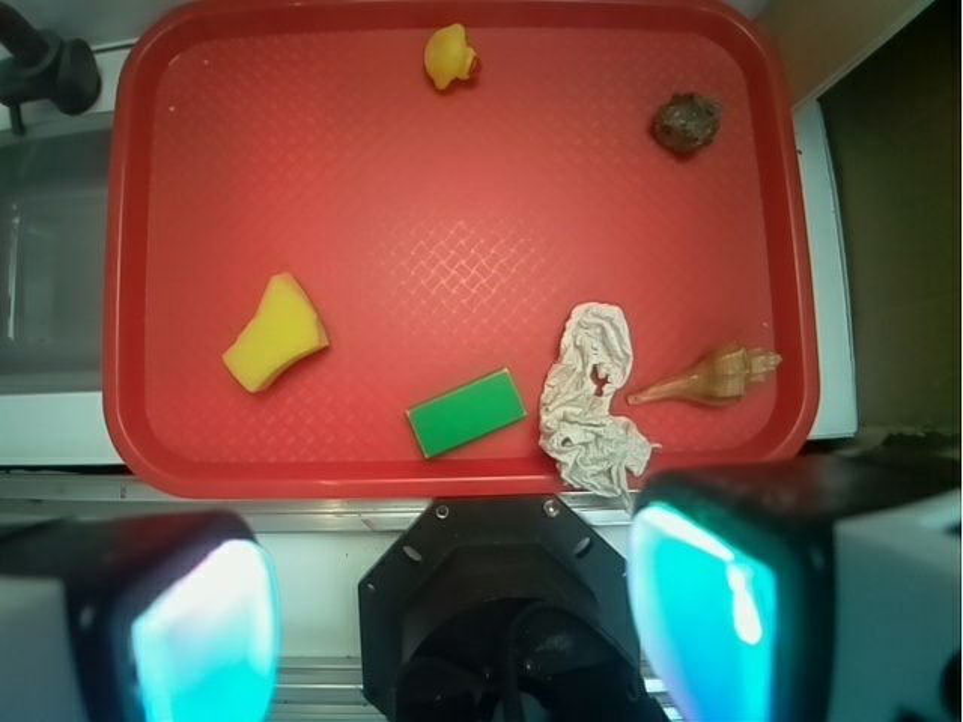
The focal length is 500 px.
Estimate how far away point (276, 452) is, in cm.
28.5
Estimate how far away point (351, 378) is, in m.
0.288
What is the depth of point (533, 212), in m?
0.294
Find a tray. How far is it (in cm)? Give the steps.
Pixel: (149, 226)
Endpoints: (107, 249), (805, 249)
Span in pixels = 805 − 107 = 698 px
Actual span ≈ 41.3 cm
Distance = focal length × actual span ÷ span in pixels = 500 × 41.3 ÷ 698 = 29.6 cm
